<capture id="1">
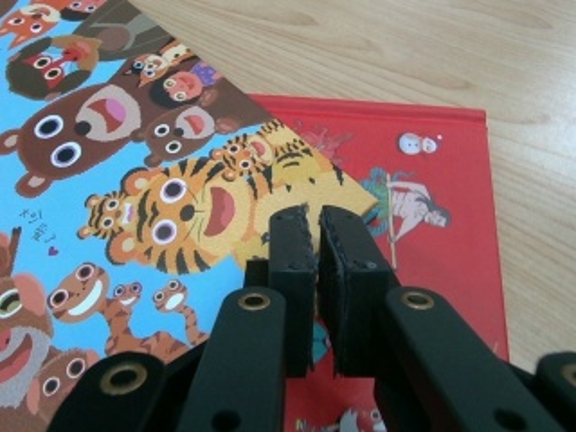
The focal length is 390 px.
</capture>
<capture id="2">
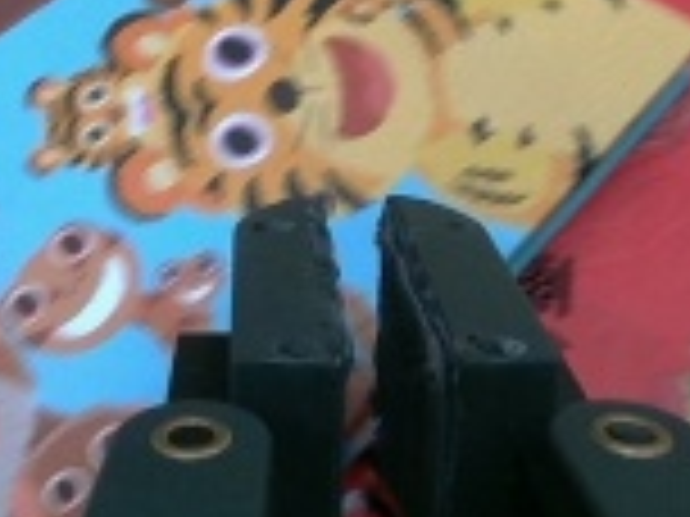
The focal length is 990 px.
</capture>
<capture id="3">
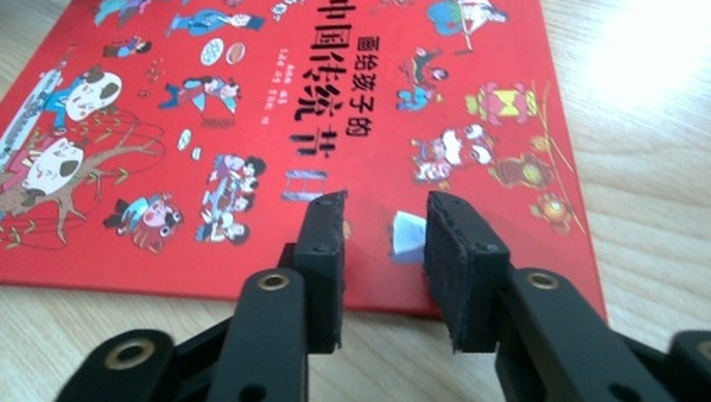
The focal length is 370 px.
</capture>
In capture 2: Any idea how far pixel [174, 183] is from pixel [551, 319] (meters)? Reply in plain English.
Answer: Pixel [174, 183] and pixel [551, 319] sit about 0.051 m from each other.
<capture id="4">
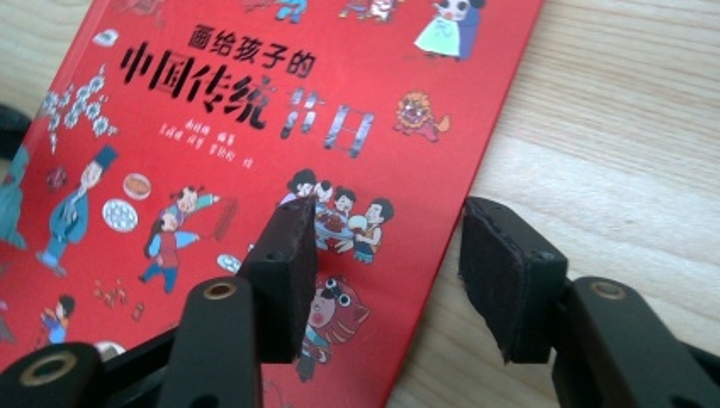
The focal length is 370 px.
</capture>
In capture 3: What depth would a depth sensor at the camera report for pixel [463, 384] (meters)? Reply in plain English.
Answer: Pixel [463, 384] lies at roughly 0.104 m from the camera.
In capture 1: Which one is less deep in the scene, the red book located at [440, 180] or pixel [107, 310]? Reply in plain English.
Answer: Of the red book located at [440, 180] and pixel [107, 310], the one in front from the camera's view is pixel [107, 310].
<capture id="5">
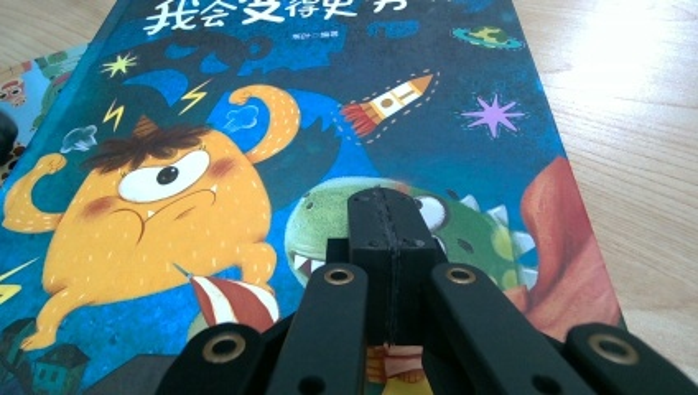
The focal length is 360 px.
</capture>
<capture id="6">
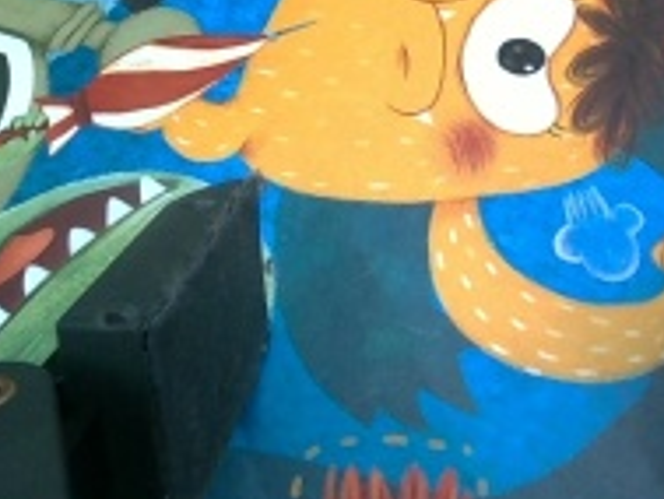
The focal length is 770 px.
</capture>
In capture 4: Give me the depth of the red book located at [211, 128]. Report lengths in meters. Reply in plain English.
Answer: Seen from the camera, the red book located at [211, 128] lies at a depth of 0.136 m.
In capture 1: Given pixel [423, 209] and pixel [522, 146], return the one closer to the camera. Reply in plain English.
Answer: Comparing pixel [423, 209] with pixel [522, 146], the nearer to the camera is pixel [423, 209].
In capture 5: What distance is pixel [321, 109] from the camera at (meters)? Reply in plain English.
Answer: The scene depth at pixel [321, 109] is 0.146 m.
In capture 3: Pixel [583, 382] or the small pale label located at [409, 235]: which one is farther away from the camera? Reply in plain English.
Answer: In terms of distance to the camera, between pixel [583, 382] and the small pale label located at [409, 235] the larger belongs to the small pale label located at [409, 235].
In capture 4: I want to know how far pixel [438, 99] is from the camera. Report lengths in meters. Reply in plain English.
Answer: The scene depth at pixel [438, 99] is 0.103 m.
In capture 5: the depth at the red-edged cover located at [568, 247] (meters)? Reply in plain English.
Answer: Looking through the camera, the red-edged cover located at [568, 247] is about 0.091 m away.
